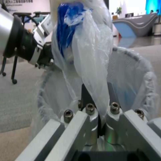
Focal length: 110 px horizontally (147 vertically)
Which is farther from the spot the photo was taken from, the spot at [4, 151] or the spot at [150, 17]?
Answer: The spot at [150, 17]
What's the z-distance of the spot at [144, 8] from the camera? (in feet)
Answer: 16.3 feet
Compute the depth of the spot at [148, 29] in camera coordinates. (in feet)
Answer: 18.1 feet
Nearer to camera: the spot at [21, 136], or the spot at [147, 29]?
Answer: The spot at [21, 136]
The reception counter at pixel [134, 25] is how far from the camera? (in feet)
Answer: 18.0 feet
So how far away from us is the spot at [137, 21] in this picture? (in feet)
Answer: 17.8 feet
How distant is the spot at [144, 8] from the reception counter at pixel [134, 25]? (in feet)
Answer: 2.2 feet
Could you work out the distance between the spot at [137, 21] and the spot at [148, 29]? (in feet)
Answer: 2.2 feet
